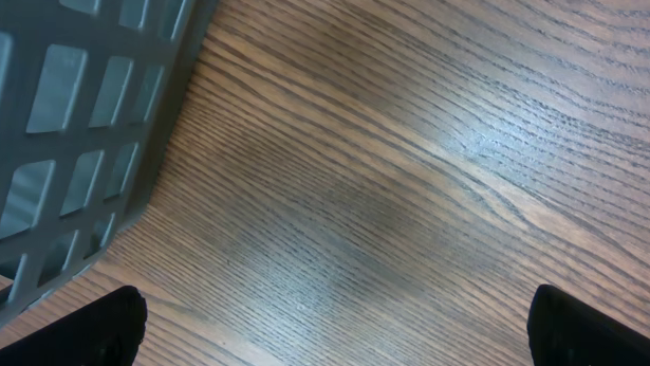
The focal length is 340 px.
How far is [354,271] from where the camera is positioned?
197mm

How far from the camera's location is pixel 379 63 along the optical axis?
176 millimetres

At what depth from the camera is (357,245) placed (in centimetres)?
19.4

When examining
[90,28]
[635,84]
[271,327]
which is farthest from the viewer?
[271,327]

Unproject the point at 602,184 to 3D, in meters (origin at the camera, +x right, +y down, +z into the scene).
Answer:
(0.138, 0.001, 0.167)

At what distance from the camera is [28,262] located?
0.397 feet

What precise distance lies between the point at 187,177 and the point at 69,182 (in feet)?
0.274

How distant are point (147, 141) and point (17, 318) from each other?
0.198 m

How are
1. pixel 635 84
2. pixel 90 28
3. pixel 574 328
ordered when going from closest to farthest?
1. pixel 574 328
2. pixel 90 28
3. pixel 635 84

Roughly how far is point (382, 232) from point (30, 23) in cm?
16.2

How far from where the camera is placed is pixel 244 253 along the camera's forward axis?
0.681 feet

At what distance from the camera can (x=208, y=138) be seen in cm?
19.9

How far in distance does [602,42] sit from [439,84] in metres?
0.075

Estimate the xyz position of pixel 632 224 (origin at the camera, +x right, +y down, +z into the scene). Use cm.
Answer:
(15.4, 2.1, 16.8)

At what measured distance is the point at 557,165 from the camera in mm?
169

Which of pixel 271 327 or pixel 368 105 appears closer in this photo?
pixel 368 105

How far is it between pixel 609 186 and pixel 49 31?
23.0cm

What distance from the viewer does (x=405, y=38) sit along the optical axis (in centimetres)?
17.2

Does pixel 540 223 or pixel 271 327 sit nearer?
pixel 540 223

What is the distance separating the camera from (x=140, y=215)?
0.686 feet

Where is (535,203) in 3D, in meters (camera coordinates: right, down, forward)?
(0.108, 0.011, 0.174)

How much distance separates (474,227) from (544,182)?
0.136 feet

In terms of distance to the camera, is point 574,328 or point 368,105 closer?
point 574,328
